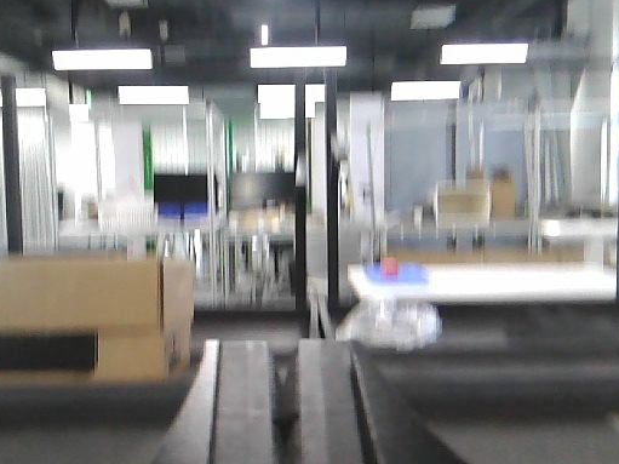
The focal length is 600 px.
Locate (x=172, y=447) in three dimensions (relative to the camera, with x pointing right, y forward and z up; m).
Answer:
(-0.019, 0.082, -0.029)

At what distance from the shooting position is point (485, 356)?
1.200 metres

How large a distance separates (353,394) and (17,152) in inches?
84.55

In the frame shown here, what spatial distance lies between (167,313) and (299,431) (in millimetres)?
988

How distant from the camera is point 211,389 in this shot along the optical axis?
94 mm

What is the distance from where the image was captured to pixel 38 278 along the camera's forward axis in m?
1.009

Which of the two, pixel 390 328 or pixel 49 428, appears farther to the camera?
pixel 390 328

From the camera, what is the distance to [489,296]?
2.096 meters

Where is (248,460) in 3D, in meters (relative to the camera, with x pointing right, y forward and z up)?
(-0.008, 0.079, -0.030)

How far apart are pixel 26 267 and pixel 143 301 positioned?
0.204 meters

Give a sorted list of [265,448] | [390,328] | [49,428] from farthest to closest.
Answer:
[390,328]
[49,428]
[265,448]

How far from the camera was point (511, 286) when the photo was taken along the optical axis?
2.251 meters

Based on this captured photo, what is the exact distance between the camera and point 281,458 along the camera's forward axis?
8.0cm

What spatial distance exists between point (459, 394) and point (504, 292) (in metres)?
1.239

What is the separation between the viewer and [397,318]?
173.1cm

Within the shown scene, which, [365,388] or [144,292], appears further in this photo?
[144,292]

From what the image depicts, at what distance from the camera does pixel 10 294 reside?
1.008 metres

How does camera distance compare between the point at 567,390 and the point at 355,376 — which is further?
the point at 567,390

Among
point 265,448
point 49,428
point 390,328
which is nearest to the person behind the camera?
point 265,448

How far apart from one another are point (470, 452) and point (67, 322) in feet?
2.212

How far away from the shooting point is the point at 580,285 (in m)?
2.255

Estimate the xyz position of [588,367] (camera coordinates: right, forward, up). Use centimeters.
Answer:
(46.0, 103.1, -22.5)

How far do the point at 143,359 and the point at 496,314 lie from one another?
1291 millimetres
